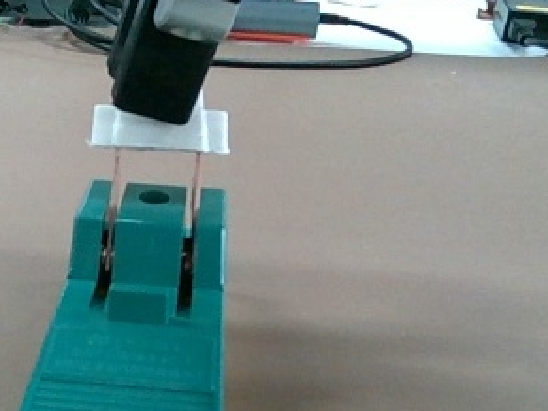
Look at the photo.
1. What's the distance to point column 0, row 57 from the camera position?
52 cm
2. what depth is point column 417, row 396 at
21 cm
3. distance from camera to point column 306, row 51?
60 cm
4. Which one's further back, point column 289, row 300 or point column 509, row 396?
point column 289, row 300
5. I'd like the distance from the camera to point column 407, row 2.
93 cm
6. What is the direct line distance between point column 509, row 396 and point column 407, row 2?
77 cm
7. At what distance from the camera does point column 8, row 215 appear?
29 cm
